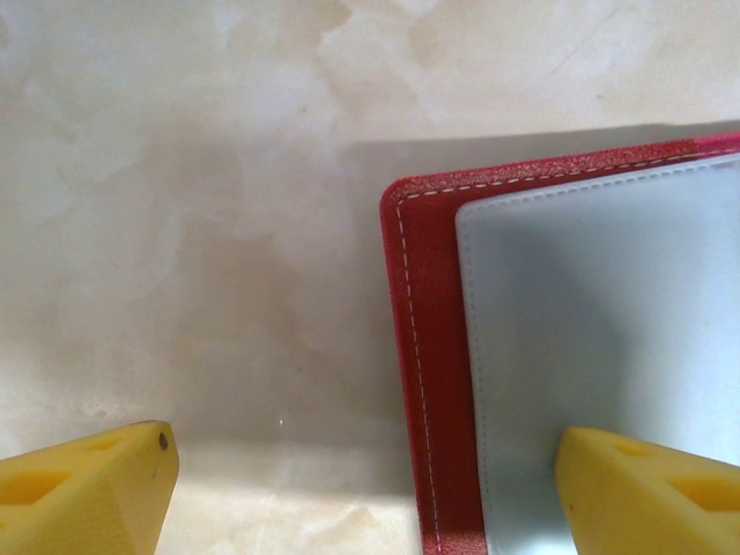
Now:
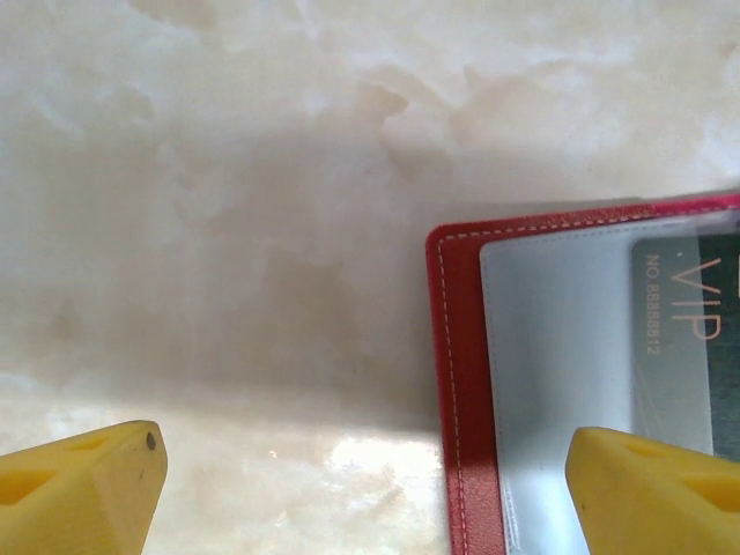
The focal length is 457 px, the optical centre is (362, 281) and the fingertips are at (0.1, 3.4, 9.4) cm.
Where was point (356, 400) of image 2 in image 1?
[305, 407]
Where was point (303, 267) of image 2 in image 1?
[227, 240]
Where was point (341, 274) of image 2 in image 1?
[276, 248]
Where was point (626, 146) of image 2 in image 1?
[649, 61]
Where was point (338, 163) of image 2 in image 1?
[262, 101]
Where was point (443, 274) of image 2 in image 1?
[405, 247]
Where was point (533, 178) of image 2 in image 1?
[524, 111]
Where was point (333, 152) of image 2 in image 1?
[255, 84]
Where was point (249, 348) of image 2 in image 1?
[167, 346]
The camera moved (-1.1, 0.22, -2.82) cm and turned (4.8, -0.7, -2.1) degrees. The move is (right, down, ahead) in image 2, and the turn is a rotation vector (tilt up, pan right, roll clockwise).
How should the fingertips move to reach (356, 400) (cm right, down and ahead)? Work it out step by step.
Same point in image 1: (305, 407)
Lens distortion: small
Corrected for the turn = (305, 407) rotated by (-4.8, 0.7, 2.1) degrees = (304, 447)
Disparity in x = 304 - 356 = -52 px
Pixels from centre = 304 - 362 = -58 px
Depth = (focal length * move right - pixels from centre * move ahead) / disparity = (457 * (-1.1) - (-58) * (-2.82)) / (-52) = (-502.7 - 163.56) / (-52) = -666.26 / (-52) = 12.8 cm
Right of the camera = (x - centre x) * depth / focal length = (356 - 362) * 12.8 / 457 = -0.2 cm
Down from the camera = (y - centre y) * depth / focal length = (400 - 281) * 12.8 / 457 = 3.3 cm
Offset = (right, down, depth) - fingertips = (-0.2, 3.3, 12.8) - (0.1, 3.4, 9.4) = (-0.3, -0.1, 3.4) cm
Between the fingers? no
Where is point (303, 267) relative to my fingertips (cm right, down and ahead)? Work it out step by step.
Same point in image 1: (227, 240)
Lens distortion: small
Corrected for the turn = (227, 240) rotated by (-4.8, 0.7, 2.1) degrees = (235, 274)
Disparity in x = 235 - 303 = -68 px
Pixels from centre = 235 - 362 = -127 px
Depth = (focal length * move right - pixels from centre * move ahead) / disparity = (457 * (-1.1) - (-127) * (-2.82)) / (-68) = (-502.7 - 358.14) / (-68) = -860.84 / (-68) = 12.7 cm
Right of the camera = (x - centre x) * depth / focal length = (303 - 362) * 12.7 / 457 = -1.6 cm
Down from the camera = (y - centre y) * depth / focal length = (267 - 281) * 12.7 / 457 = -0.4 cm
Offset = (right, down, depth) - fingertips = (-1.6, -0.4, 12.7) - (0.1, 3.4, 9.4) = (-1.7, -3.8, 3.3) cm
Between the fingers? no
